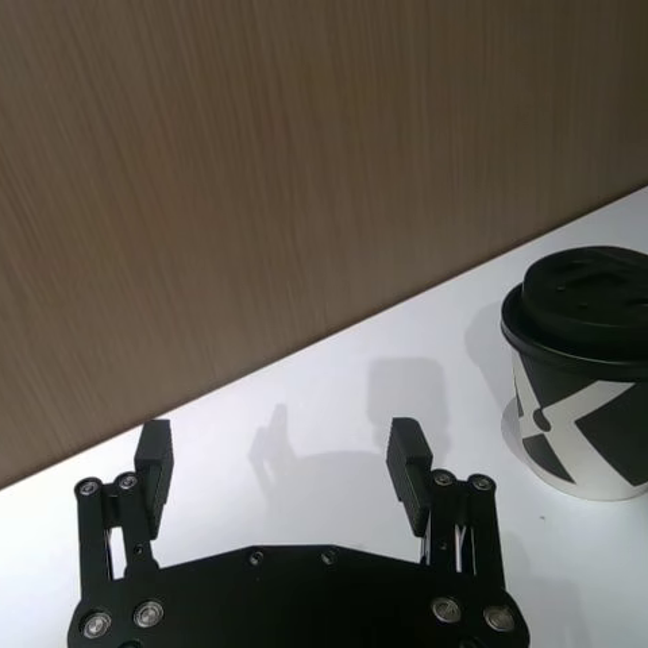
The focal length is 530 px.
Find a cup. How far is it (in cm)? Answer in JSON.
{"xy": [597, 327], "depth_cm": 21.9}
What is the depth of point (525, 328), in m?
0.243
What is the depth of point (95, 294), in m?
0.361
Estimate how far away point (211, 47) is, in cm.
33.4
